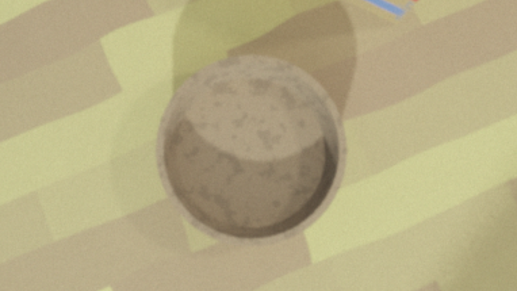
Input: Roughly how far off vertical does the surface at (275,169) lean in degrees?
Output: 90
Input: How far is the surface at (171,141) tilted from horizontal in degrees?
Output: 74
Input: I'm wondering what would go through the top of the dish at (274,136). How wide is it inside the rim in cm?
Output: 4.9
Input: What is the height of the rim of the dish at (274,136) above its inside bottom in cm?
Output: 1.2
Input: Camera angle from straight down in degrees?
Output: 4
